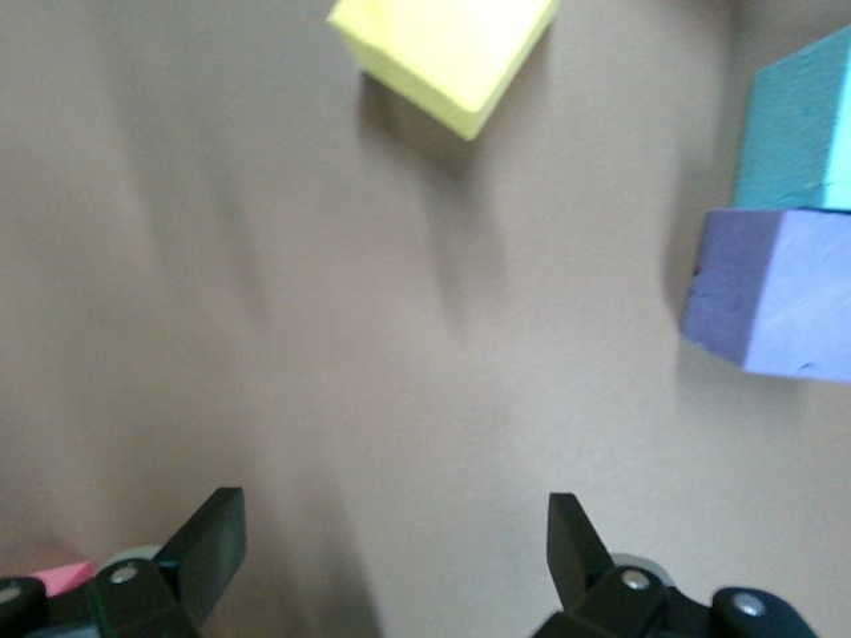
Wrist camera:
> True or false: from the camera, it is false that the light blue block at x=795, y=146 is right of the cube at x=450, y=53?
False
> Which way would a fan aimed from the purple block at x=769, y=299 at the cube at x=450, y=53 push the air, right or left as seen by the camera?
Left
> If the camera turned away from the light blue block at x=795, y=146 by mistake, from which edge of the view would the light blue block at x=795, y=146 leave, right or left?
Right
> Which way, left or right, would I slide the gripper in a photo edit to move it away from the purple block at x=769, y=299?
Left
